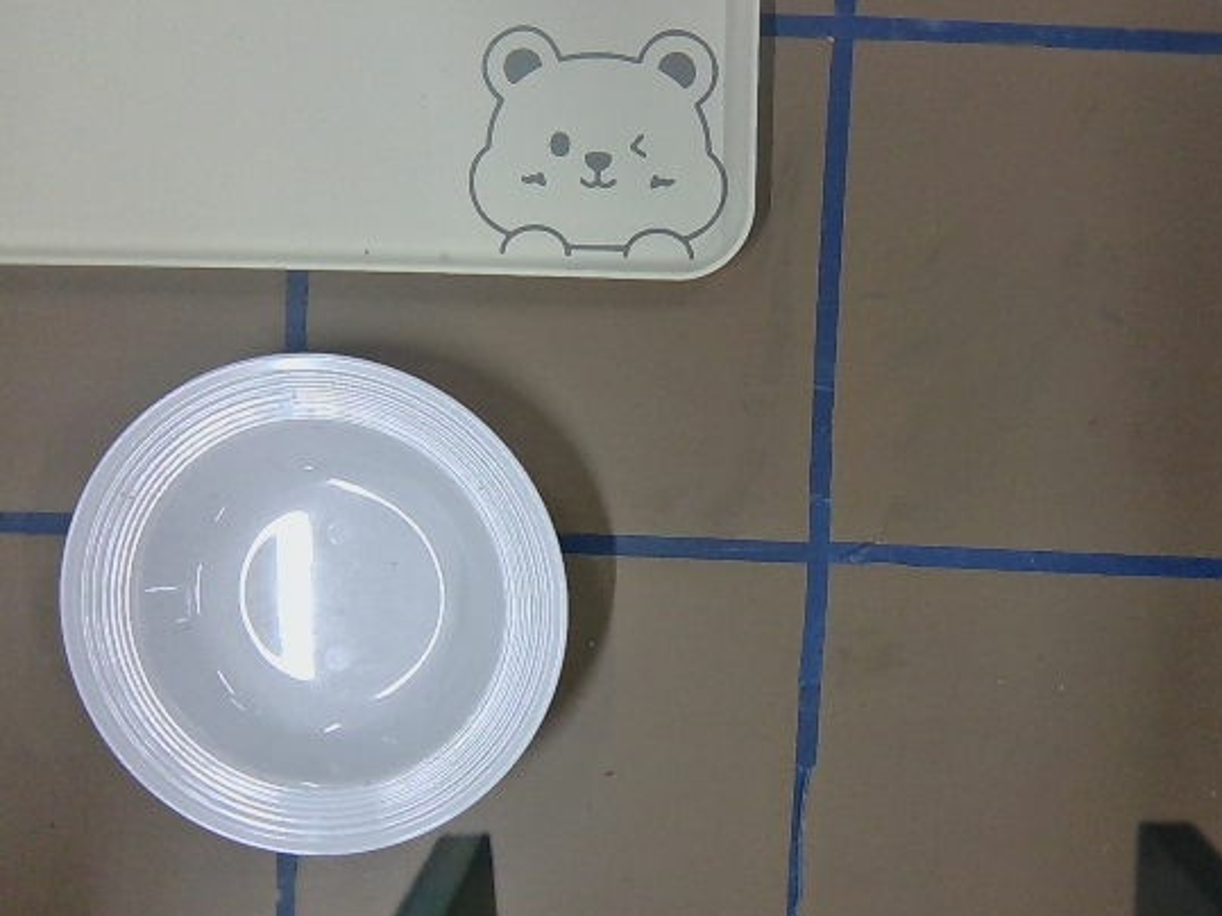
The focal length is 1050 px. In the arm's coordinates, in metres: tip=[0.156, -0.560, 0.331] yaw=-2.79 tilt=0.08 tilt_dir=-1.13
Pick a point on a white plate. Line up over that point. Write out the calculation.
White plate: pixel (314, 608)
Where the gripper would land: (764, 585)
Offset right in the image ≈ -0.211 m
Offset up in the image ≈ -0.008 m
Image right, in the arm's axes = (cos(yaw), sin(yaw)) = (cos(-2.79), sin(-2.79)) = (-0.939, -0.344)
Image up, in the arm's axes = (-sin(yaw), cos(yaw)) = (0.344, -0.939)
Move = offset right * image right + offset up * image up = -0.211 * (-0.939, -0.344) + (-0.008) * (0.344, -0.939) = (0.195, 0.080) m
New position = tip + move = (0.156, -0.560) + (0.195, 0.080) = (0.351, -0.480) m
Length of the move = sqrt(0.195^2 + 0.080^2) = 0.211 m
Lined up to begin with (within 0.02 m)? 0.211 >= 0.02, so no
